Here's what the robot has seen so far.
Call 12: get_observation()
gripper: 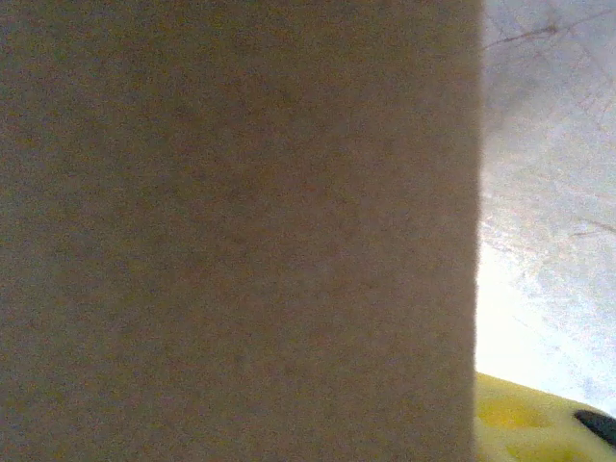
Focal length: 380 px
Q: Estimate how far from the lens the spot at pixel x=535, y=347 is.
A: ~5.0 inches
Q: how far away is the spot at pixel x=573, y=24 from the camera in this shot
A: ~2.8 inches
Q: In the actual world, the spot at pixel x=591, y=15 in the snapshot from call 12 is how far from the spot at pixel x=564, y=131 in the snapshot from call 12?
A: ~0.9 inches
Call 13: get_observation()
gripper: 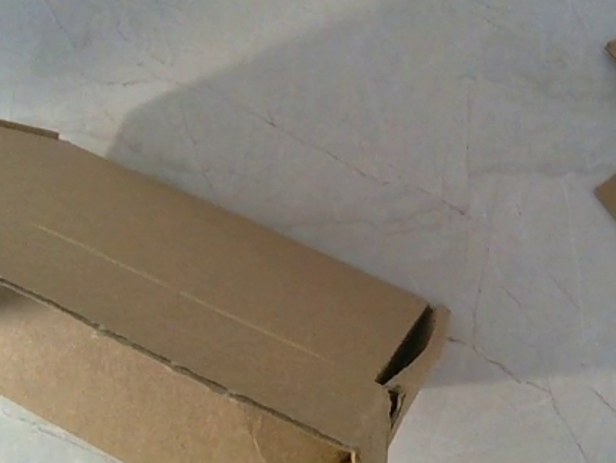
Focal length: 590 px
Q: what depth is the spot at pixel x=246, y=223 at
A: ~10.2 inches
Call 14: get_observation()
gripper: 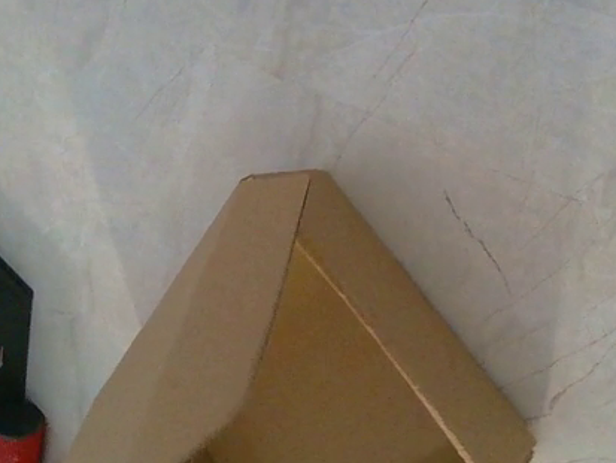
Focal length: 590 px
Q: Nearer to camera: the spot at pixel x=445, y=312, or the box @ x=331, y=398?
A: the spot at pixel x=445, y=312
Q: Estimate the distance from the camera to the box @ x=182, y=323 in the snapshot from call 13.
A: ~4.4 inches
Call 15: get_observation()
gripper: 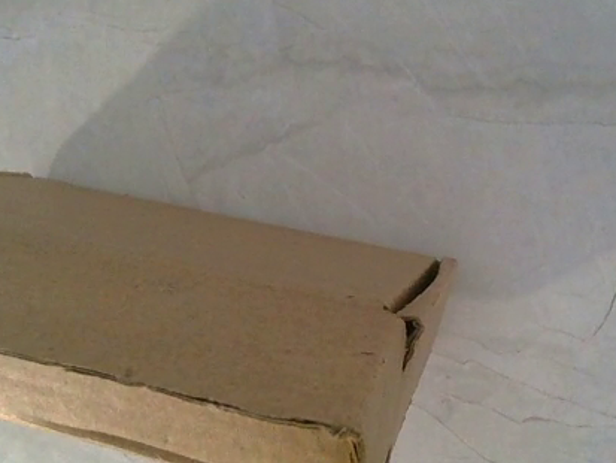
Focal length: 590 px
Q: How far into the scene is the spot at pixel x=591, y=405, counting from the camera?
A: ~9.2 inches
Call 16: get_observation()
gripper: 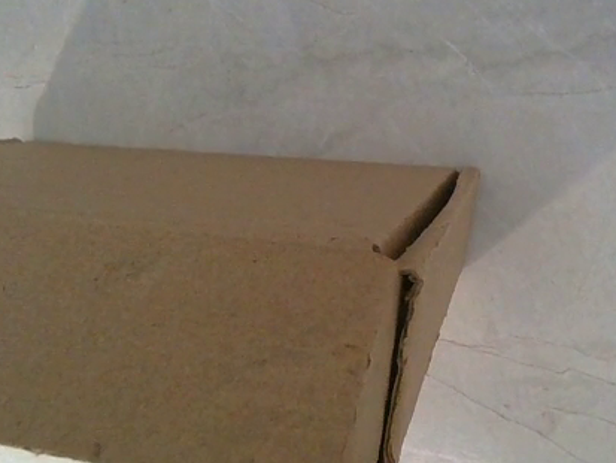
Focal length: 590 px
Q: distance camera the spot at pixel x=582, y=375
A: ~8.4 inches
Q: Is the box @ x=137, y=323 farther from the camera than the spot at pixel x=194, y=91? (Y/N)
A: N
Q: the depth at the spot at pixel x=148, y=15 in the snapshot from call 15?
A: ~11.2 inches
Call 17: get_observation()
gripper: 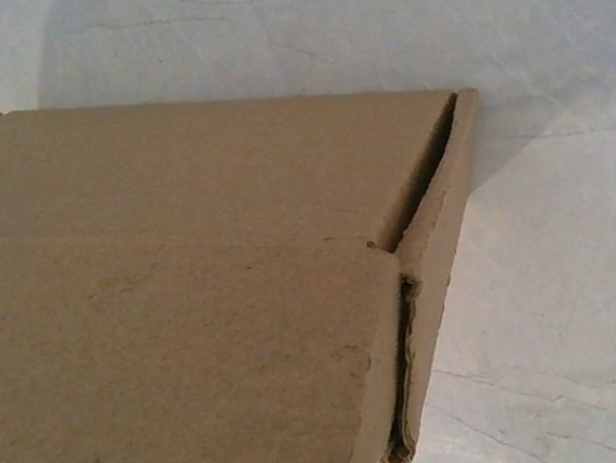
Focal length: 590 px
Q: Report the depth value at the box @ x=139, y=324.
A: ~3.5 inches
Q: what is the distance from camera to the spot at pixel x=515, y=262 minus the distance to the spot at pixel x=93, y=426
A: ~5.5 inches
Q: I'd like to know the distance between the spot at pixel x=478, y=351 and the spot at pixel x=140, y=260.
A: ~6.7 inches
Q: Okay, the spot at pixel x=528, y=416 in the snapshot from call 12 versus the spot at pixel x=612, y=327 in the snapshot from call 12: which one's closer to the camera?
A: the spot at pixel x=528, y=416 in the snapshot from call 12
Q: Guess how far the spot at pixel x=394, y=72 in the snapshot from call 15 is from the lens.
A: ~10.1 inches
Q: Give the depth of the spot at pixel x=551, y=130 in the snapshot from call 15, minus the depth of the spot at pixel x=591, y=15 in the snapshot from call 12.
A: 6.8 inches
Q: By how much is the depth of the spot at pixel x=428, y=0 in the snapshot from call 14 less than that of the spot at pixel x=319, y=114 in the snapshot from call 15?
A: 2.3 inches
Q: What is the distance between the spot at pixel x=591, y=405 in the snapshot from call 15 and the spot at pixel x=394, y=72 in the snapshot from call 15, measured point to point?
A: ~6.5 inches
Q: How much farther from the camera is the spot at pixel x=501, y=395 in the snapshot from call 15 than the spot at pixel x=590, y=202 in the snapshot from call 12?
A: 6.1 inches
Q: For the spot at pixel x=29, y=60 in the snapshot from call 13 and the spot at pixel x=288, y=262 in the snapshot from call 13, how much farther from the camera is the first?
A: ~4.4 inches
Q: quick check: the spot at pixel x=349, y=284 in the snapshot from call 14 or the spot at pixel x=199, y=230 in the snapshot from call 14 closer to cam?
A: the spot at pixel x=349, y=284 in the snapshot from call 14
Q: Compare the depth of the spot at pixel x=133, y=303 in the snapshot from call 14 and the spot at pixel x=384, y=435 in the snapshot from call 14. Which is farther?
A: the spot at pixel x=133, y=303 in the snapshot from call 14
